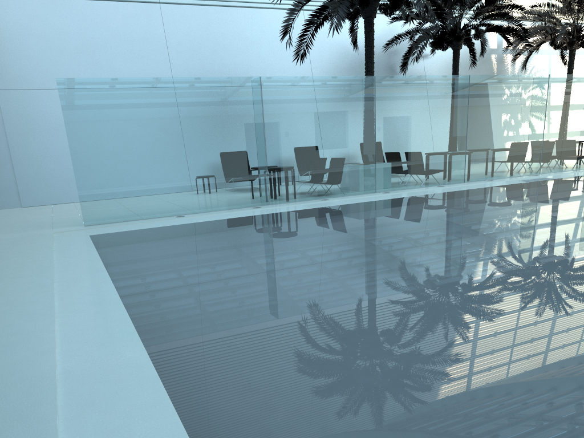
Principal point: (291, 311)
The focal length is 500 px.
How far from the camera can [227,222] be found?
941 cm

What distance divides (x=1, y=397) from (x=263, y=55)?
1686 centimetres

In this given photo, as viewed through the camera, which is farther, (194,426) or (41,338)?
(41,338)

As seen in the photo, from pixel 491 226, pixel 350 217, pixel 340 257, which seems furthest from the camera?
pixel 350 217

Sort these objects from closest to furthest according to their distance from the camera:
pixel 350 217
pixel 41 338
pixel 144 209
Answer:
pixel 41 338 → pixel 350 217 → pixel 144 209

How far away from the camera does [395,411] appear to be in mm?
2567

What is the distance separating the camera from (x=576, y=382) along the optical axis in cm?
273

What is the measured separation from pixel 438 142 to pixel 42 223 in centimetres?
959

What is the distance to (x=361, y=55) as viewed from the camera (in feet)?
60.7

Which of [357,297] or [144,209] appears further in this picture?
[144,209]

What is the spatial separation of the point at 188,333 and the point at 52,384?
1.08 m

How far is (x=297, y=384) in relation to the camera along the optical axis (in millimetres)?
2915

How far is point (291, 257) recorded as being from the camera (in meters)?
6.17

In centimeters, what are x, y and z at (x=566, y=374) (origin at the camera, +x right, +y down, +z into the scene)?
(156, 36, 284)

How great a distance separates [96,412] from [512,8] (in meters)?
19.5

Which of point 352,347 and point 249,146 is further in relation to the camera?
point 249,146

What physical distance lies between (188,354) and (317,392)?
108 centimetres

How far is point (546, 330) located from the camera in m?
3.46

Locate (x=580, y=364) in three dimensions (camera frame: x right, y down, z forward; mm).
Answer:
(1704, 314, 2939)

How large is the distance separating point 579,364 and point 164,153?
8.93 m

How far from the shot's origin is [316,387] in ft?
9.41

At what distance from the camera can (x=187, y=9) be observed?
15905 mm

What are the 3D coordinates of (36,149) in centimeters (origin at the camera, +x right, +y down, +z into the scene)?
(-742, -471, 1442)
